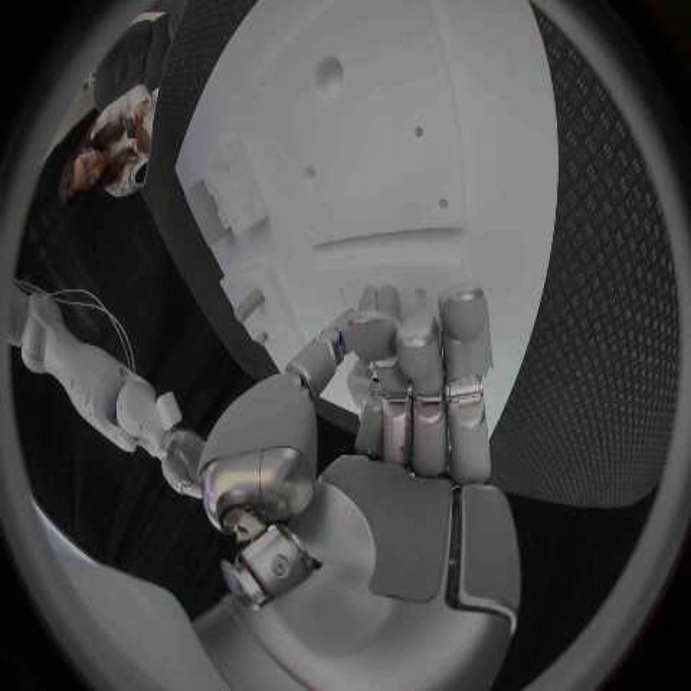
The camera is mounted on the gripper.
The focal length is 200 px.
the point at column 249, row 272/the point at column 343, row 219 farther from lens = point at column 249, row 272
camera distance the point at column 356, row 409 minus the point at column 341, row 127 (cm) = 22
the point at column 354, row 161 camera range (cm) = 9
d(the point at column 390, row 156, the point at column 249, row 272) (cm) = 19
